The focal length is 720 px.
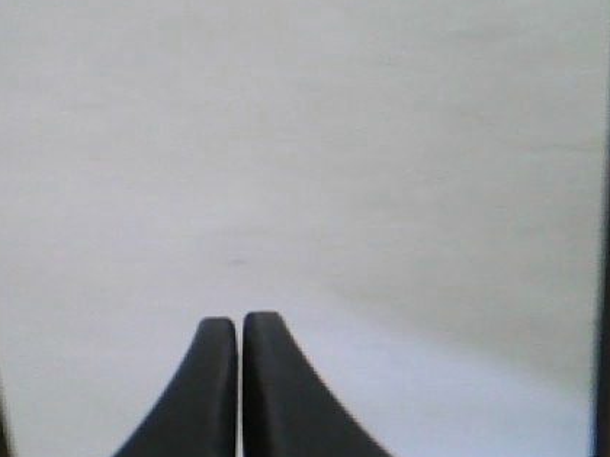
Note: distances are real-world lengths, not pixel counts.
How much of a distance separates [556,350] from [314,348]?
0.314m

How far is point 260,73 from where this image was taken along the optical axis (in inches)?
34.99

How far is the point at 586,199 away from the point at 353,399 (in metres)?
0.423

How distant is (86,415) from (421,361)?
0.564m

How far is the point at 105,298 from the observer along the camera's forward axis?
42.64 inches

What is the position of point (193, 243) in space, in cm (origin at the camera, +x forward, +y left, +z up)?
(101.1, 15.6, -2.1)

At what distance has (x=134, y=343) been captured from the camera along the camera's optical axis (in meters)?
1.108

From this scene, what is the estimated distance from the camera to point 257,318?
11.9 centimetres

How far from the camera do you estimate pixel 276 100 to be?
2.952 ft

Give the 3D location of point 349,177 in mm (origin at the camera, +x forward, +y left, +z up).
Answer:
(926, -56, 65)

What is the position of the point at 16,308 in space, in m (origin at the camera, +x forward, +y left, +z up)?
(1.129, 0.459, -0.128)

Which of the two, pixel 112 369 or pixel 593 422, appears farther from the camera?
pixel 112 369

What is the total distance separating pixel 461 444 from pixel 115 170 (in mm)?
617

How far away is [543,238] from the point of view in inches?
35.95

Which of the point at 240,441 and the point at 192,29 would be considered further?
the point at 192,29

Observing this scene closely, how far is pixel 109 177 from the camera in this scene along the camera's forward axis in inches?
39.06

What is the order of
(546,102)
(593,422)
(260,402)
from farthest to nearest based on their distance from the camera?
(593,422), (546,102), (260,402)

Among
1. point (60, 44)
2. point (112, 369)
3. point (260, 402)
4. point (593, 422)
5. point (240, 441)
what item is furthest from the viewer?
point (112, 369)

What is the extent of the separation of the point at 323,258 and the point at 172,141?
257mm

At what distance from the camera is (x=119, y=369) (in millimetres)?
1137

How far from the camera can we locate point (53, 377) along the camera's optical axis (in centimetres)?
117.6

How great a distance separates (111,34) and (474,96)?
45.7cm

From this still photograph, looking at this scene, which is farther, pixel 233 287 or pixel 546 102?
pixel 233 287
